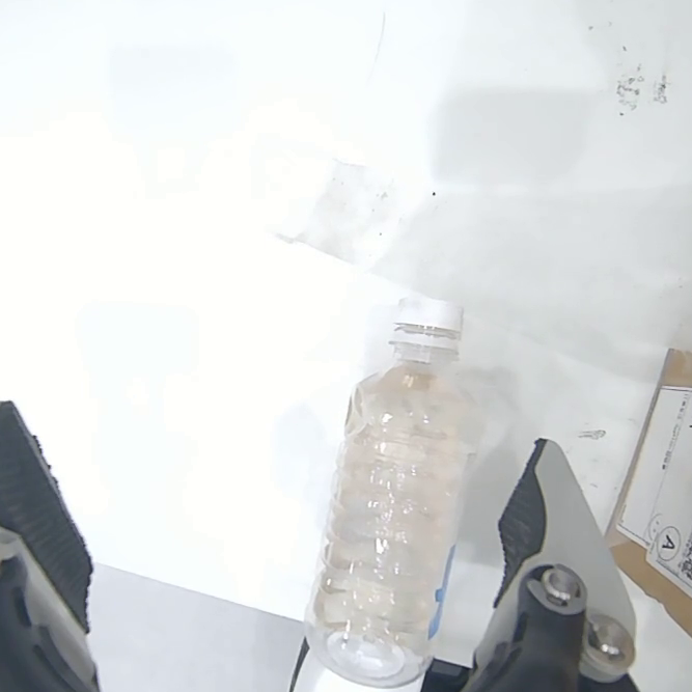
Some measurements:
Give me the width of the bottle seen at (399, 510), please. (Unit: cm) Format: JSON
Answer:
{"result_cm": 6.1}
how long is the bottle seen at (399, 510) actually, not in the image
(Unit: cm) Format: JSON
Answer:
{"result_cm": 18.0}
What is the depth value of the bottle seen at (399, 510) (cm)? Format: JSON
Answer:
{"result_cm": 22.0}
